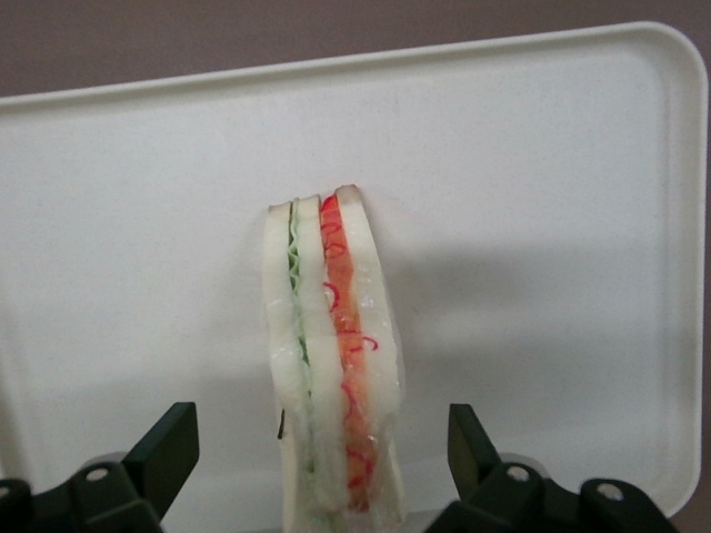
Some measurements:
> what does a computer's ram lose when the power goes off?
the data stored in it
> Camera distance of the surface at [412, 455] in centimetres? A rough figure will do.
Around 24 centimeters.
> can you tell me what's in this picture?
a wrapped sandwich with green and reddish-orange fillings lies on a pale tray, with two black gripper fingers reaching in from the bottom of the view.
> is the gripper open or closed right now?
it's open, with its two fingers spread apart.
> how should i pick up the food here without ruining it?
grip it gently from both sides so the soft bread doesn't get squashed.
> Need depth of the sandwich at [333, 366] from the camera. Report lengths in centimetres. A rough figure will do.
Roughly 16 centimeters.
